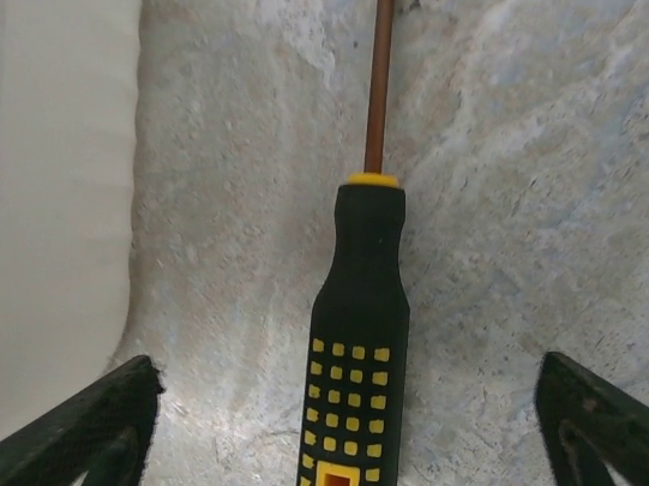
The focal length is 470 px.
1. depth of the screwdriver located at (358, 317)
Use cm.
Maybe 11.4 cm.
